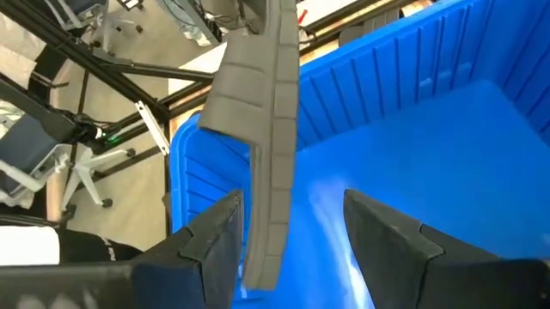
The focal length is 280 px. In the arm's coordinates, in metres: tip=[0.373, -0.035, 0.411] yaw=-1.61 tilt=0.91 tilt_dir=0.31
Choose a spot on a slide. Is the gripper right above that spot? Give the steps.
Slide: at (268, 129)
Going straight down, the gripper lands at: (384, 272)
Offset right in the image ≈ -0.037 m
Offset up in the image ≈ 0.070 m
Image right, in the arm's axes = (cos(yaw), sin(yaw)) = (cos(-1.61), sin(-1.61)) = (-0.039, -0.999)
Image up, in the arm's axes = (-sin(yaw), cos(yaw)) = (0.999, -0.039)
Move = offset right × image right + offset up × image up = -0.037 × (-0.039, -0.999) + 0.070 × (0.999, -0.039) = (0.071, 0.034) m
Goal = tip + move = (0.373, -0.035) + (0.071, 0.034) = (0.444, -0.001) m
Distance to move = √(0.071² + 0.034²) = 0.079 m
Lined up (within 0.02 m)? 0.079 ≥ 0.02, so no
